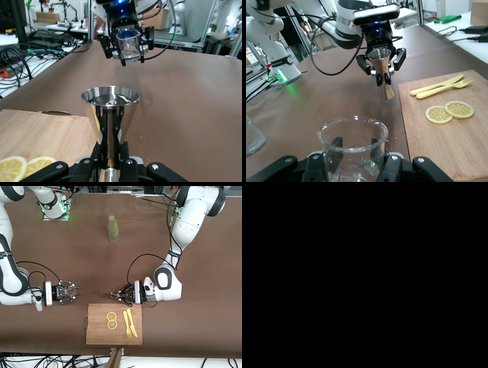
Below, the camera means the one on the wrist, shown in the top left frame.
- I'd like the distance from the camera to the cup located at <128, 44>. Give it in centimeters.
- 32.9 centimeters, roughly.
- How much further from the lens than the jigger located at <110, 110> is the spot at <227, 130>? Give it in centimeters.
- The spot at <227, 130> is 28.6 centimeters farther back.
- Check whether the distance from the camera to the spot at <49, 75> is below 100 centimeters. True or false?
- true
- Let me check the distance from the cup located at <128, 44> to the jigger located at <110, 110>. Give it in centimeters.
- Estimated: 25.2 centimeters.
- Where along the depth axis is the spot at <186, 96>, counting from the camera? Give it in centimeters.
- 53.5 centimeters or so.
